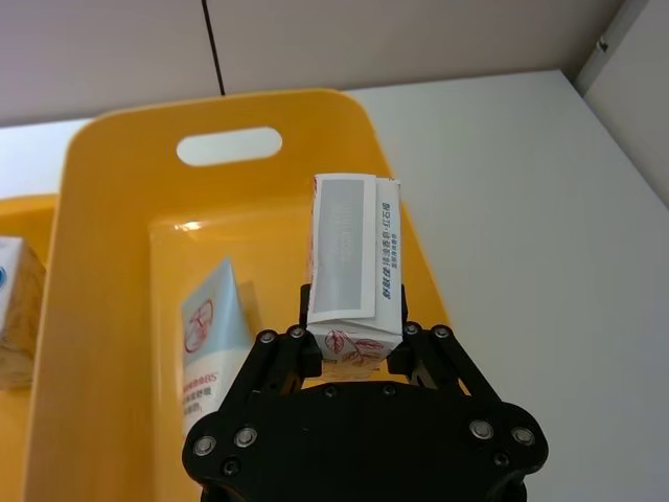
Report the depth value at pixel (x=106, y=275). Give it in centimeters. -> The estimated depth of pixel (x=106, y=275) from the camera is 27.9 cm.
Give the depth of pixel (x=648, y=104) relative to the camera. Give it in centimeters. -> In camera coordinates, pixel (x=648, y=104) has a depth of 44.2 cm.
What's the depth to pixel (x=231, y=468), in centimeters? -> The depth of pixel (x=231, y=468) is 10.0 cm.
Looking at this photo, what's the depth of pixel (x=338, y=409), in centimeters? -> The camera depth at pixel (x=338, y=409) is 11.4 cm.
Give me the depth of pixel (x=169, y=478). Give it in centimeters. -> In camera coordinates, pixel (x=169, y=478) has a depth of 27.0 cm.
Q: distance between pixel (x=648, y=104) and pixel (x=106, y=275), in centimeters? -> The actual distance between pixel (x=648, y=104) and pixel (x=106, y=275) is close to 55.2 cm.
I'm checking: pixel (x=141, y=345) further than 49 cm from the camera? Yes or no? -> no
